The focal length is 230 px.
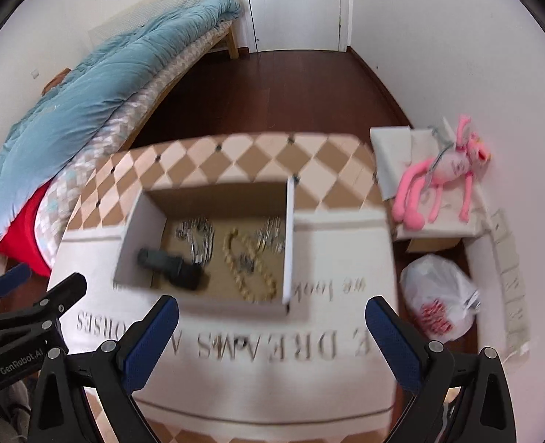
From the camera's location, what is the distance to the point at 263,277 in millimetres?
242

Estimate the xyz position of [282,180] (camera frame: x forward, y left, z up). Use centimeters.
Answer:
(22.4, -1.0, 4.2)

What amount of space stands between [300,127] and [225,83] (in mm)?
807

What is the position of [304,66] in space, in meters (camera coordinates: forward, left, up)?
(1.500, -0.255, 1.254)

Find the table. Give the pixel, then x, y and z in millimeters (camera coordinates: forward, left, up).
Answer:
(331,372), at (188, -61, -153)

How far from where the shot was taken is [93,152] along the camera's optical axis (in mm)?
430

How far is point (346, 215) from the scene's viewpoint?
27.8 centimetres

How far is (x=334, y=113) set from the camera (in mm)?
1125

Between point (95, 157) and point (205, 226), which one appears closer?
point (205, 226)

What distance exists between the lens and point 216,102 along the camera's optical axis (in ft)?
4.202

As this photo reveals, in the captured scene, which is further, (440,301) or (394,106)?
(394,106)

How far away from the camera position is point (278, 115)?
1.137m

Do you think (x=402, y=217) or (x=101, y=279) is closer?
(x=101, y=279)

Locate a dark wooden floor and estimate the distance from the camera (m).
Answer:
[273, 93], 1.274 m

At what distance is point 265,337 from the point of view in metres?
0.214

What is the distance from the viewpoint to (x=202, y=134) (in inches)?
43.88

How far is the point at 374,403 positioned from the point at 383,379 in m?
0.029

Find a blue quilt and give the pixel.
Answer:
(89, 93)

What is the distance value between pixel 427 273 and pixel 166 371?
0.678 metres

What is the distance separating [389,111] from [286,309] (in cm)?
138.8
